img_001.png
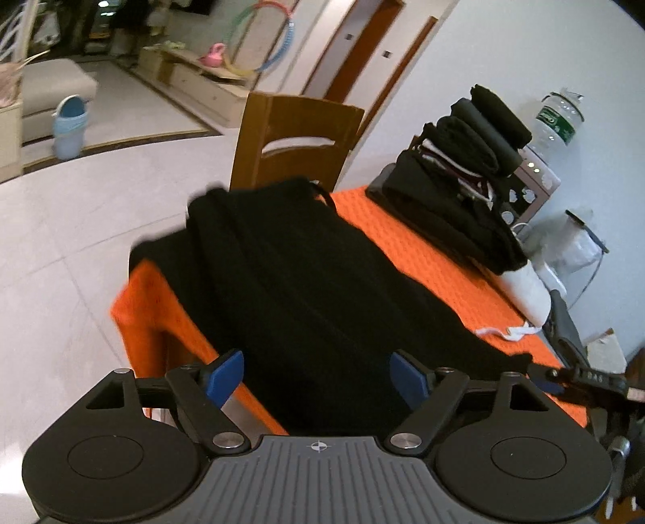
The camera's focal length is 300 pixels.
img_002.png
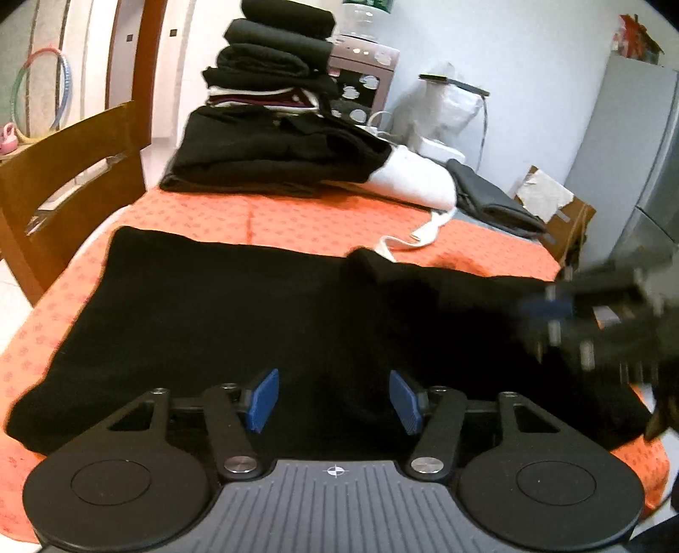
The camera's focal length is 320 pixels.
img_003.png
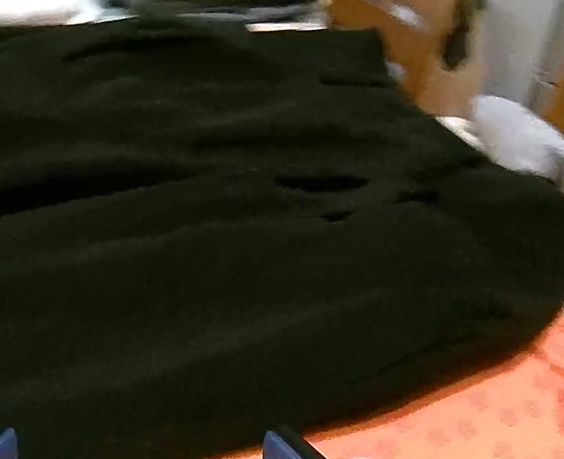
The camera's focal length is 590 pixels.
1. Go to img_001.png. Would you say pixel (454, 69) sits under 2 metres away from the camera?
yes
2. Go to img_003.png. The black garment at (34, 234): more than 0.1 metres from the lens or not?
yes
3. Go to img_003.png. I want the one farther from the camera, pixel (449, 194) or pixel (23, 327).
pixel (449, 194)
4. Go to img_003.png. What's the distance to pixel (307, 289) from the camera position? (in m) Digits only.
0.28
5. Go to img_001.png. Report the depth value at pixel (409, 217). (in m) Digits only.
0.53
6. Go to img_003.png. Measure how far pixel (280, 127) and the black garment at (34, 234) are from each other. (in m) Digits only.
0.18
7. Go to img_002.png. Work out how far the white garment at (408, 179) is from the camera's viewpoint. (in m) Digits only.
0.53
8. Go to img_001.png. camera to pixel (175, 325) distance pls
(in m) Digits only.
0.30
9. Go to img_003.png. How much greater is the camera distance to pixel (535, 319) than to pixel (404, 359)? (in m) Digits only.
0.04
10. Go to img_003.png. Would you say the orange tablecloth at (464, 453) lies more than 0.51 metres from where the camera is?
no
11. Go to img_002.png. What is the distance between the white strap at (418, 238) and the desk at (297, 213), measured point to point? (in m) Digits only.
0.18
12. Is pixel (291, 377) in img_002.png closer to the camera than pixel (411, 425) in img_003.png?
yes
